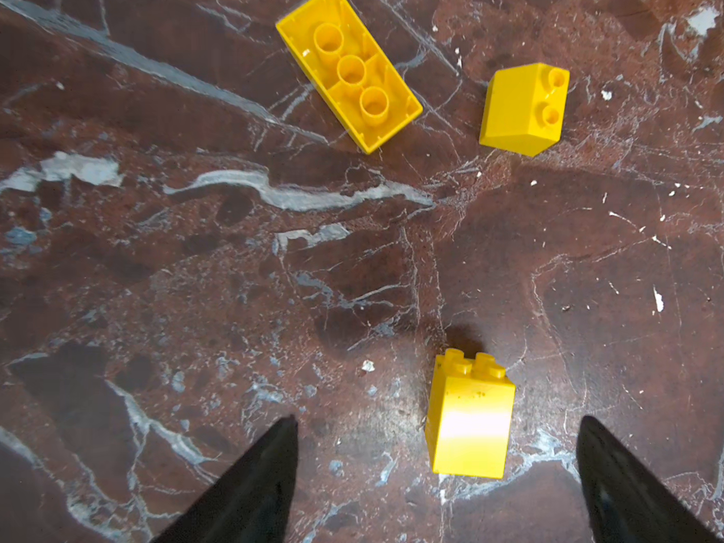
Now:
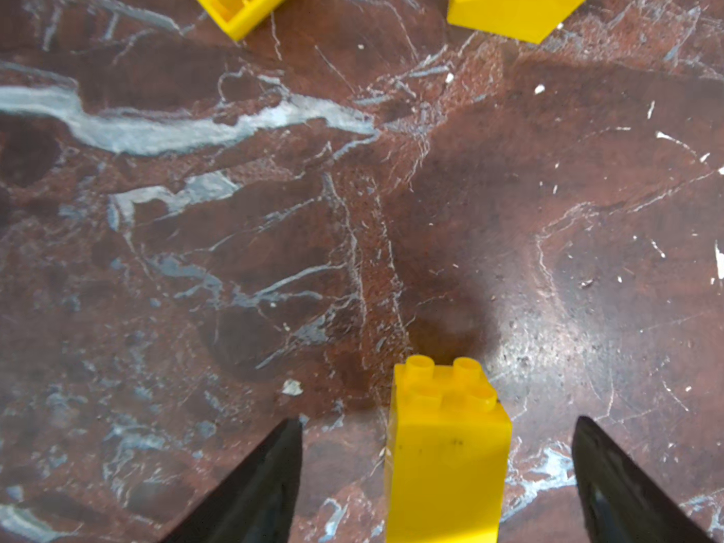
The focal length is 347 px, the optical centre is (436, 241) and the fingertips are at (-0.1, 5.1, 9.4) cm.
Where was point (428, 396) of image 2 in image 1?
[463, 364]
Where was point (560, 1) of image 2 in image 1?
[543, 141]
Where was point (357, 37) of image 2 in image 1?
[426, 150]
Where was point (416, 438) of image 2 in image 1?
[456, 388]
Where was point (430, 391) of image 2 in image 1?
[464, 363]
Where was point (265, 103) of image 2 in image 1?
[370, 185]
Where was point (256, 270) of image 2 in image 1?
[354, 285]
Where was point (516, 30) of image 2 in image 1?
[519, 150]
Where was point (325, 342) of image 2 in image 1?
[392, 336]
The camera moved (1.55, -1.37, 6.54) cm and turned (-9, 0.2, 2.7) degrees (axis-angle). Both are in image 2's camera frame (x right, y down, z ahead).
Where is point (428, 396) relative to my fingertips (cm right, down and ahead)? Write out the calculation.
Same point in image 1: (463, 364)
Lens distortion: small
Corrected for the turn = (463, 364) rotated by (9, -0.2, -2.7) degrees = (465, 304)
Parallax in y = 304 - 396 = -92 px
Pixels from centre = 304 - 241 = 63 px
Depth = (focal length * move down - pixels from centre * move ahead) / parallax = (347 * (-1.37) - 63 * 6.54) / (-92) = (-475.39 - 412.02) / (-92) = -887.41 / (-92) = 9.6 cm
Right of the camera: about -0.2 cm
Down from the camera: about 4.0 cm
From the fingertips = (right, down, depth) - fingertips = (-0.2, 4.0, 9.6) - (-0.1, 5.1, 9.4) = (-0.1, -1.1, 0.2) cm
Would the fingertips close on that exact spot? maybe
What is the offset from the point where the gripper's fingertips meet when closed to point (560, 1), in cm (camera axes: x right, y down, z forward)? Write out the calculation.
Same point in image 1: (543, 141)
Lens distortion: small
Corrected for the turn = (543, 141) rotated by (9, -0.2, -2.7) degrees = (542, 73)
Parallax in y = 73 - 1 = 72 px
Pixels from centre = 73 - 241 = -168 px
Depth = (focal length * move down - pixels from centre * move ahead) / parallax = (347 * (-1.37) - (-168) * 6.54) / 72 = (-475.39 - (-1098.72)) / 72 = 623.33 / 72 = 8.7 cm
Right of the camera: about 3.1 cm
Down from the camera: about -5.6 cm
From the fingertips = (right, down, depth) - fingertips = (3.1, -5.6, 8.7) - (-0.1, 5.1, 9.4) = (3.2, -10.7, -0.7) cm
Would the fingertips close on that exact spot? no
